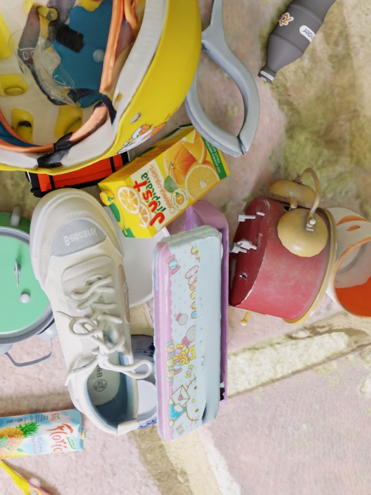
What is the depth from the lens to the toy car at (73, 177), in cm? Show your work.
Opposite edges: (28, 181), (129, 159)
Physical size across the view: about 9.9 cm
Size in pixels = sqrt((129 - 28)^2 + (181 - 159)^2) = 103 px
Focal length: about 630 px
Distance = focal length * physical size / size in pixels = 630 * 9.9 / 103 = 60.6 cm
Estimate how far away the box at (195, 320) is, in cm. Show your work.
Opposite edges: (192, 205), (192, 431)
Physical size across the view: about 22.0 cm
Size in pixels = 431 - 205 = 226 px
Distance = focal length * physical size / size in pixels = 630 * 22.0 / 226 = 61.3 cm
